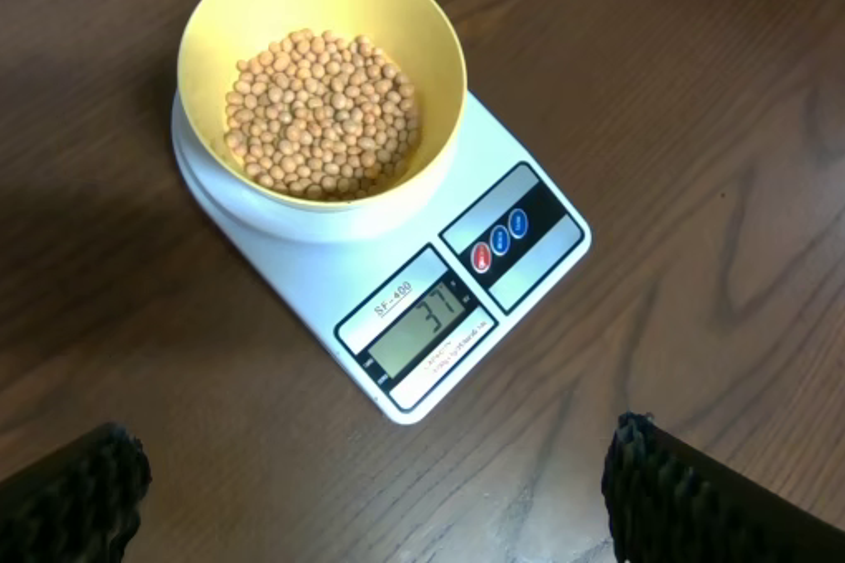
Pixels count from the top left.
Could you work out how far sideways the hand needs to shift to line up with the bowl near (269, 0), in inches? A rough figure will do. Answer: 2 in to the left.
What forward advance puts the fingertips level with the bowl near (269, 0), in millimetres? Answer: 202 mm.
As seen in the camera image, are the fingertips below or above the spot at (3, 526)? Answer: Above.
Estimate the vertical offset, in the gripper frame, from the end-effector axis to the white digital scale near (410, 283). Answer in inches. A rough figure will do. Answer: 2 in down.
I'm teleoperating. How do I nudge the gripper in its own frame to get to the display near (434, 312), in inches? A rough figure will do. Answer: 1 in to the right, 3 in down, 6 in forward.
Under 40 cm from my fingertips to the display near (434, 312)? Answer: Yes.
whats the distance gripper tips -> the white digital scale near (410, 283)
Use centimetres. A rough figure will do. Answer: 18 cm.
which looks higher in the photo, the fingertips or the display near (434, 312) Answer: The display near (434, 312).
